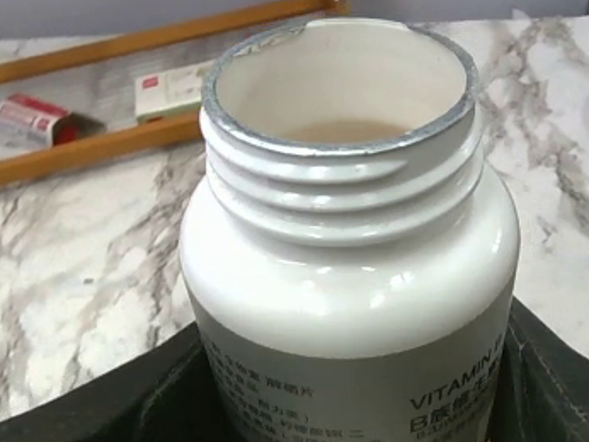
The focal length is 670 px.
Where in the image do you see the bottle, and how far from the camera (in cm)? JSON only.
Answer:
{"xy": [353, 269], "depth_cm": 8.2}

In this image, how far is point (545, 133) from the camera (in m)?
0.50

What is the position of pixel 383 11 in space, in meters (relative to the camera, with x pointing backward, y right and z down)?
(-0.709, 0.096, -0.225)

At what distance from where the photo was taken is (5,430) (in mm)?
82

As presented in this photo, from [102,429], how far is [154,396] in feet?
0.04

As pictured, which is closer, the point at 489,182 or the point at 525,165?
the point at 489,182

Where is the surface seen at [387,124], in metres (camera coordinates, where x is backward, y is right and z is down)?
(-0.100, 0.014, -0.014)

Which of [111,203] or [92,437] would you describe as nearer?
[92,437]

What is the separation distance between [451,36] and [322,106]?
572 mm

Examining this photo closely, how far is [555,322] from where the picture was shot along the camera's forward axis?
1.236ft

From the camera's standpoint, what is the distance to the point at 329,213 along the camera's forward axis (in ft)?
0.26

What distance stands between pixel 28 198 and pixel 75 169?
1.68 inches

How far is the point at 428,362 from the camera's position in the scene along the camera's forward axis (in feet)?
0.28

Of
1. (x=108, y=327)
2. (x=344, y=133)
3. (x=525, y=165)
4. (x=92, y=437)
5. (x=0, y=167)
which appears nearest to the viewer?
(x=92, y=437)

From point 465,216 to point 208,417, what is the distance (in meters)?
0.06

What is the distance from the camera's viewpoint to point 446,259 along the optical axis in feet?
0.28

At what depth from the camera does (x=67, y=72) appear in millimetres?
697

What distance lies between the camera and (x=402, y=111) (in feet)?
0.32
